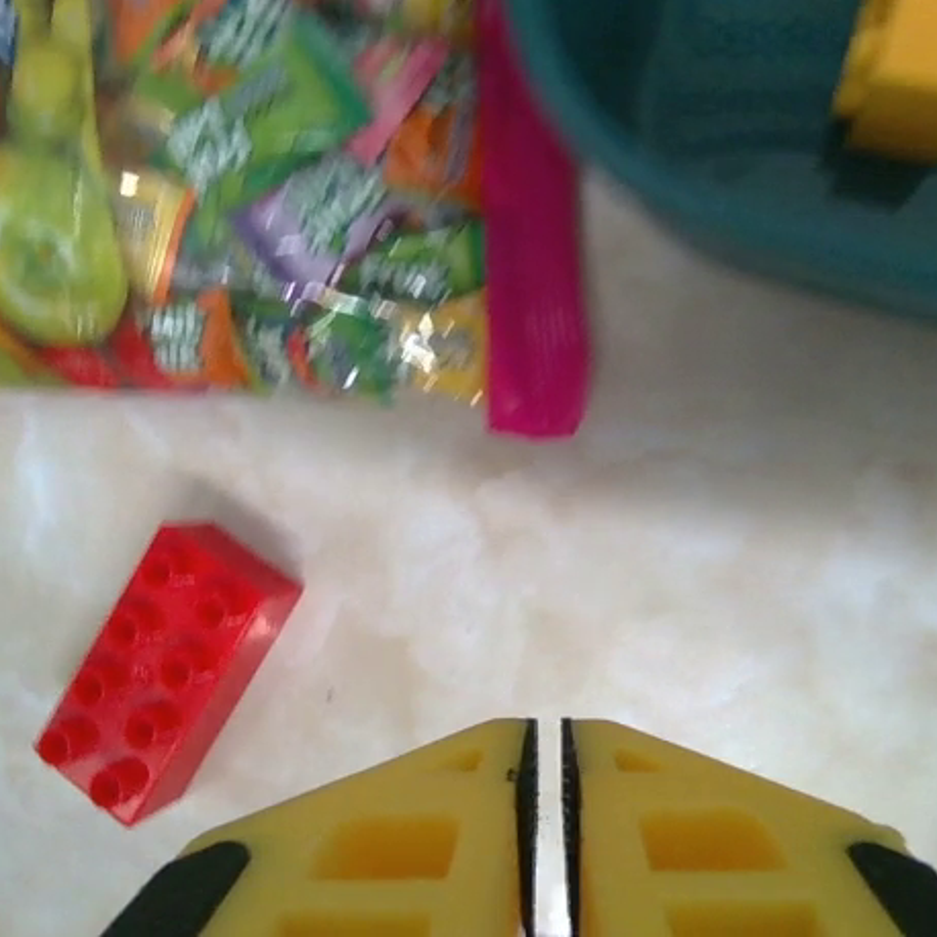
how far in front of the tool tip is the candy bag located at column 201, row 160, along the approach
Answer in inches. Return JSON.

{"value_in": 4.2}

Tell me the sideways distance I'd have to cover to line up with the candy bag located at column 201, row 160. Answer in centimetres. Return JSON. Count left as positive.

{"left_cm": 7.2}

